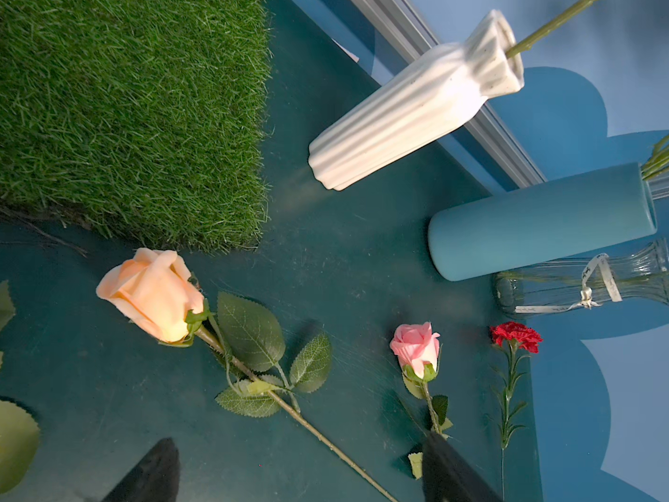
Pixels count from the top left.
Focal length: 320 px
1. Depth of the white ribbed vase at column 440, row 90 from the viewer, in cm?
21.6 cm
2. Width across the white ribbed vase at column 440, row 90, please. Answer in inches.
2.1 in
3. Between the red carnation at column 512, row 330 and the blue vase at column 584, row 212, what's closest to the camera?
The blue vase
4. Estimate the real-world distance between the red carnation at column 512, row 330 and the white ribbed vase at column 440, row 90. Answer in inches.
16.4 in
